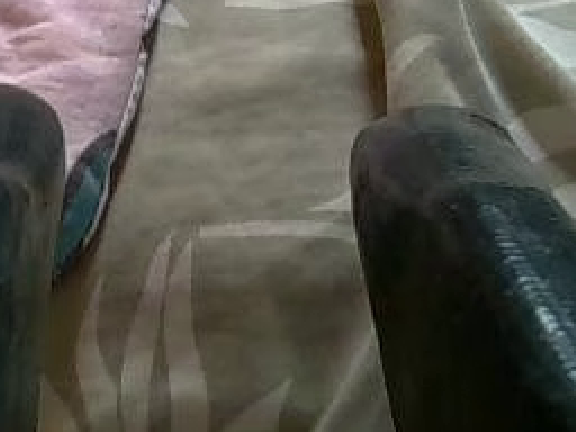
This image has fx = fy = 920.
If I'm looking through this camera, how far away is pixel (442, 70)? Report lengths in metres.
0.240 metres.
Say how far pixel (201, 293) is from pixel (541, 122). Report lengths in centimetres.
10.3 centimetres.
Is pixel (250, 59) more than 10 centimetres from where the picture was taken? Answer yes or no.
Yes.
